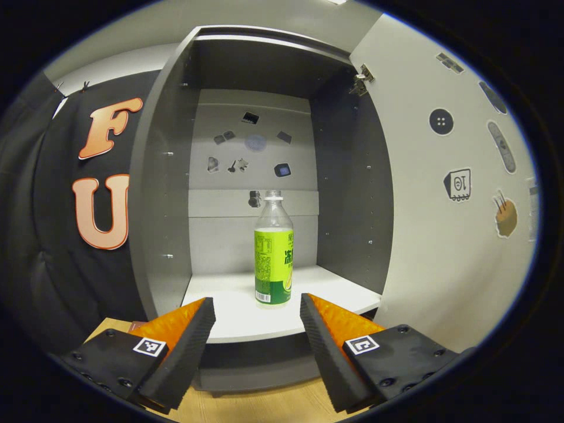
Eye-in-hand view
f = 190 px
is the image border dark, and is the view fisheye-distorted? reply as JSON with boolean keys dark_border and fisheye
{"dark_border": true, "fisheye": true}
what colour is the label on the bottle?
Green and yellow-green
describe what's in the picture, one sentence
A wide-angle gripper view shows a bottle standing inside an open grey cabinet, with stickers on the door and orange letters on a dark surface to the left.
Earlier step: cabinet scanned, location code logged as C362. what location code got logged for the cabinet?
The logged location code was C362.
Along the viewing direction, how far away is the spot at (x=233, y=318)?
22.5 cm
